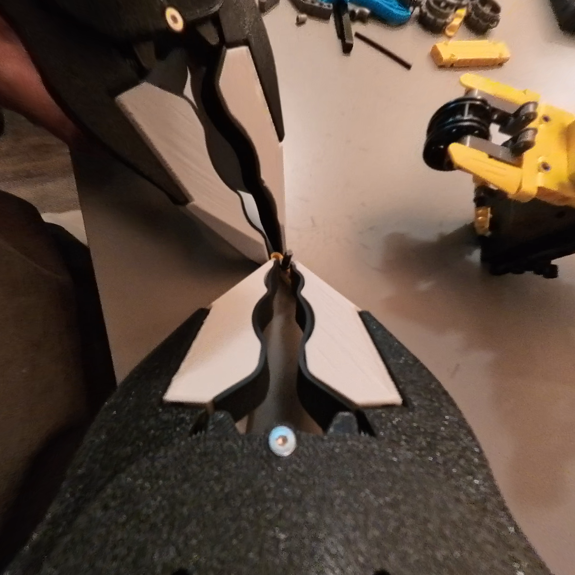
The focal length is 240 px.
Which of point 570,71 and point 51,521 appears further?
point 570,71

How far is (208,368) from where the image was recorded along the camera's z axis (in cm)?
7.2

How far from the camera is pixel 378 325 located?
0.292 feet

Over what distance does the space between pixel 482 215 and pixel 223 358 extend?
19.9cm

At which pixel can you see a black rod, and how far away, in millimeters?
[382,50], 238 millimeters

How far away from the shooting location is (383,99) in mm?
223

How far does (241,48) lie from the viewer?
10.7cm

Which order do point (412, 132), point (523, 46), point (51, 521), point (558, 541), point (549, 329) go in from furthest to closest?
point (523, 46) → point (412, 132) → point (549, 329) → point (558, 541) → point (51, 521)

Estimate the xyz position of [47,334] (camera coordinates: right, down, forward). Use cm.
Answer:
(-12.6, 2.4, 12.6)

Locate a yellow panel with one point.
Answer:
[470, 54]

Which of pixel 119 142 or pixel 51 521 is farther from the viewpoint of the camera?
pixel 119 142

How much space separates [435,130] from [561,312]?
0.180m

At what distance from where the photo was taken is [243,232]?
0.128 meters

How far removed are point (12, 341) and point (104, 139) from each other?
107 mm

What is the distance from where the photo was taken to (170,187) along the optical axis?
0.329 feet

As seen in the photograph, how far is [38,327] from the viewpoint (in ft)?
0.410

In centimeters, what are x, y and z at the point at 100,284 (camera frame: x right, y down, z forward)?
(-11.0, -0.1, 14.2)

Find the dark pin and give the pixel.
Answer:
(287, 260)

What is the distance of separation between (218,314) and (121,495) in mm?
57

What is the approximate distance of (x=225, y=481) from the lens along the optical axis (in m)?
0.046
